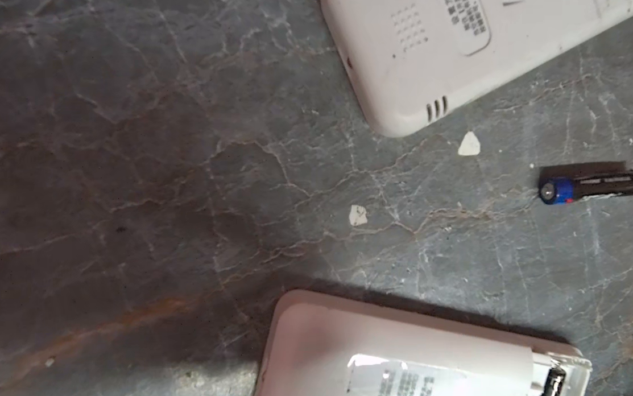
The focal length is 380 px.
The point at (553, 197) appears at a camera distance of 140 mm.
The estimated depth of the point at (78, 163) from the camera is 120 mm.
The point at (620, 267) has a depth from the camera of 154 mm.
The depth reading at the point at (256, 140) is 127 mm.
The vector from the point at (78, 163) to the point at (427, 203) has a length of 113 mm.
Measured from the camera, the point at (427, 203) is 138 mm away.
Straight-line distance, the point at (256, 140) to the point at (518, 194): 100 mm.
